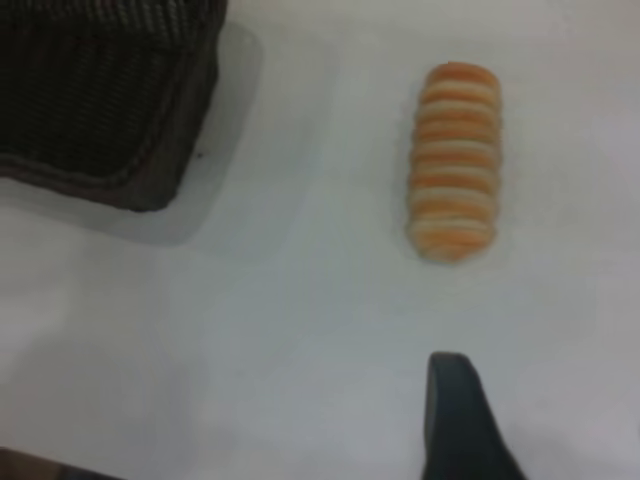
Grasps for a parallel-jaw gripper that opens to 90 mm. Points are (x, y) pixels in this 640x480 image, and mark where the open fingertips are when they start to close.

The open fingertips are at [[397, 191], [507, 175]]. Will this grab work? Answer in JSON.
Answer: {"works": true}

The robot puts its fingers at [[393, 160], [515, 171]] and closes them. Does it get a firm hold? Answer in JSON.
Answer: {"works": true}

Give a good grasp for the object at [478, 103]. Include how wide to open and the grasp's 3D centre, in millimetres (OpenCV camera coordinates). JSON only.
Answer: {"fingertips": [[394, 164], [513, 172]], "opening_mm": 85, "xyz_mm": [101, -56, 444]}

